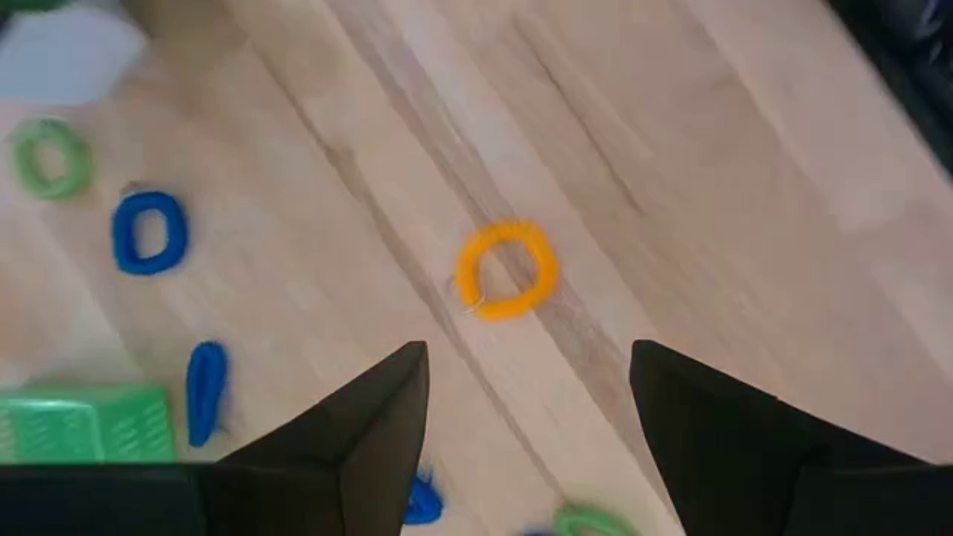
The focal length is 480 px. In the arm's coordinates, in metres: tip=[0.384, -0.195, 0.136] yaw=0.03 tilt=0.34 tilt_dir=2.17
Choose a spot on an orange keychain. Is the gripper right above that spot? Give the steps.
Orange keychain: at (517, 231)
Going straight down, the gripper lands at: (552, 292)
Gap right in the picture ≈ -0.018 m
Gap up in the picture ≈ 0.031 m
Picture right, in the arm's axes = (cos(yaw), sin(yaw)) = (cos(0.03), sin(0.03)) = (1.000, 0.030)
Picture up, in the arm's axes = (-sin(yaw), cos(yaw)) = (-0.030, 1.000)
Move = gap right × picture right + gap up × picture up = -0.018 × (1.000, 0.030) + 0.031 × (-0.030, 1.000) = (-0.019, 0.030) m
Goal = tip + move = (0.384, -0.195) + (-0.019, 0.030) = (0.365, -0.165) m
Length of the move = √((-0.019)² + 0.030²) = 0.036 m
Lined up (within 0.02 m)? 0.036 ≥ 0.02, so no
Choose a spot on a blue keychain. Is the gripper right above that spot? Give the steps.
Blue keychain: at (143, 201)
Going straight down, the gripper lands at: (552, 292)
Gap right in the picture ≈ -0.247 m
Gap up in the picture ≈ 0.052 m
Picture right, in the arm's axes = (cos(yaw), sin(yaw)) = (cos(0.03), sin(0.03)) = (1.000, 0.030)
Picture up, in the arm's axes = (-sin(yaw), cos(yaw)) = (-0.030, 1.000)
Move = gap right × picture right + gap up × picture up = -0.247 × (1.000, 0.030) + 0.052 × (-0.030, 1.000) = (-0.249, 0.045) m
Goal = tip + move = (0.384, -0.195) + (-0.249, 0.045) = (0.135, -0.150) m
Length of the move = √((-0.249)² + 0.045²) = 0.253 m
Lined up (within 0.02 m)? 0.253 ≥ 0.02, so no
